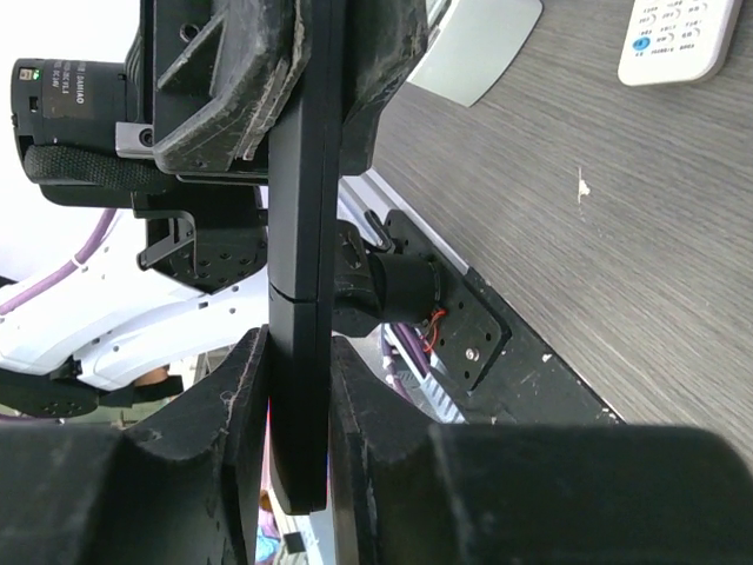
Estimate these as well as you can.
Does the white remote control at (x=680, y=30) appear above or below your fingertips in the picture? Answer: In the picture, the white remote control at (x=680, y=30) is above the fingertips.
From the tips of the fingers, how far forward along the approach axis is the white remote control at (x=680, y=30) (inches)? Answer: Roughly 7.0 in.
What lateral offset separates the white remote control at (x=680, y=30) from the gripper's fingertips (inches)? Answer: Should be 7.4 in right.
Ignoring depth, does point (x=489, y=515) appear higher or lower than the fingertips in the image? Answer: Point (x=489, y=515) is lower in the image.
